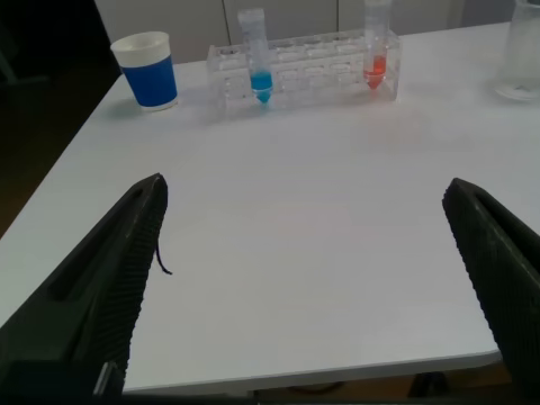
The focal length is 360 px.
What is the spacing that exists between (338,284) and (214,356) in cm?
10.1

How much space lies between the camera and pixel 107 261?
0.08 m

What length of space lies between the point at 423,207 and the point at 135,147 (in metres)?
0.34

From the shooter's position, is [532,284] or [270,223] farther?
[270,223]

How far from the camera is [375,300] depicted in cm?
25.5

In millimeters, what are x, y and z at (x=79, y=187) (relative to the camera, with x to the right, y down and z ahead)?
(-210, -17, 400)

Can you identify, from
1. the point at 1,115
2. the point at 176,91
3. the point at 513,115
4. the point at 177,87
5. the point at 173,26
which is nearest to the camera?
the point at 513,115

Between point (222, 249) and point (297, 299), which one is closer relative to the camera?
point (297, 299)

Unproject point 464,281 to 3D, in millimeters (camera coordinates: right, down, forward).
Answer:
(139, 57, 258)

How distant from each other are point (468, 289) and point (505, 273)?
191 mm

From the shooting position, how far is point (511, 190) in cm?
32.2

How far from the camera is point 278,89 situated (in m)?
0.47

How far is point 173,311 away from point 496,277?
0.744 ft

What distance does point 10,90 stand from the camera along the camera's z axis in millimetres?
2773

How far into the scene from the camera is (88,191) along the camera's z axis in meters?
0.39

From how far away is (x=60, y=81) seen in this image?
9.174 ft

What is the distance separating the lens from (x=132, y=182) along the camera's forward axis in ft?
1.29

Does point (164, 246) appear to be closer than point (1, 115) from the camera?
Yes

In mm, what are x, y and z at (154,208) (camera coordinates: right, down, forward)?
(-34, 2, 107)

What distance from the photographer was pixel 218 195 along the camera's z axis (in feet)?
1.19

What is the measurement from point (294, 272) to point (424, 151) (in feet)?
0.67

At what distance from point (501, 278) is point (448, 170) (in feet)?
0.96

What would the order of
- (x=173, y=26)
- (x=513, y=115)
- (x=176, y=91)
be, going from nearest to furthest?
(x=513, y=115) → (x=176, y=91) → (x=173, y=26)
